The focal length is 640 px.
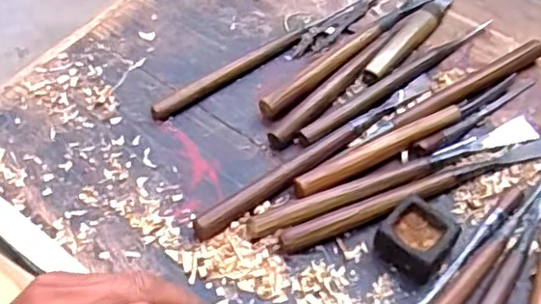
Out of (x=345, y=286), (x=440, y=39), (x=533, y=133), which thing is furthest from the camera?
(x=440, y=39)

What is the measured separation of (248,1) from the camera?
65.6 cm

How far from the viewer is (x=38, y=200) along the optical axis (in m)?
0.509

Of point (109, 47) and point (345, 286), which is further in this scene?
point (109, 47)

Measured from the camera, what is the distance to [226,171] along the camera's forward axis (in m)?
0.531

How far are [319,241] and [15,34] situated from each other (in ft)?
3.283

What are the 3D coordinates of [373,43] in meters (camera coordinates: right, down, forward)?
(0.096, -0.100, 0.600)

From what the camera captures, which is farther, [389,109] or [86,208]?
[389,109]

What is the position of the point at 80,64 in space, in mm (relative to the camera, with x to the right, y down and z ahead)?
(-178, -82, 601)

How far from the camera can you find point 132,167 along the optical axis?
0.530 metres

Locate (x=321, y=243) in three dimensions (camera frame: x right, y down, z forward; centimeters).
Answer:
(3.9, 7.0, 49.1)

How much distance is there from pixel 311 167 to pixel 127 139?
160 mm

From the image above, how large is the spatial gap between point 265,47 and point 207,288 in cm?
24.6

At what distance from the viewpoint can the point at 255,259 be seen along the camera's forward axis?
0.481 meters

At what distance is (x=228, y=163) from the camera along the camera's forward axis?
536 mm

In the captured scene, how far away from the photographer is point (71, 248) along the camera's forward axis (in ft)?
1.584

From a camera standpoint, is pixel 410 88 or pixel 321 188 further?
pixel 410 88

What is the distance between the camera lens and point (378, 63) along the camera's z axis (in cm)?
58.2

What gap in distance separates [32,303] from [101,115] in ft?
0.829

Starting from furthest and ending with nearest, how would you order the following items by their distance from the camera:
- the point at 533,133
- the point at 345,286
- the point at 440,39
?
the point at 440,39 > the point at 533,133 > the point at 345,286

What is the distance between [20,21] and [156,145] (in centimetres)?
89.1

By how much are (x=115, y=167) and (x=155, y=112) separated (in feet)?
0.198

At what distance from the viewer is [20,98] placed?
0.578 meters
